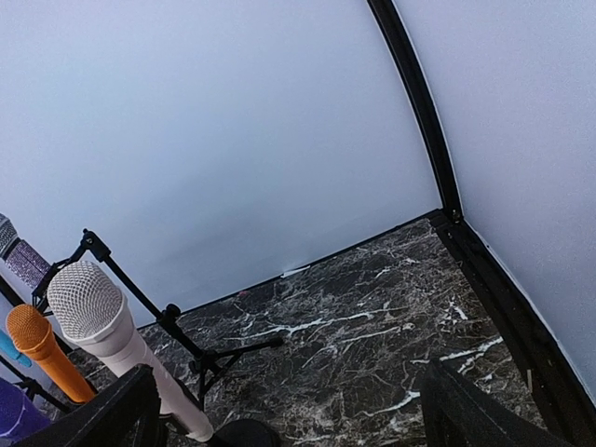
Which side of the orange microphone at x=30, y=328 are the gripper jaws on in the image, right or left?
=> Right
Should the tripod at x=206, y=363 be moved right or left so that it lands in the horizontal middle of the photo?
=> Right
in terms of distance from the camera, is the tripod at x=206, y=363 farther or closer than the orange microphone at x=30, y=328?
=> Farther
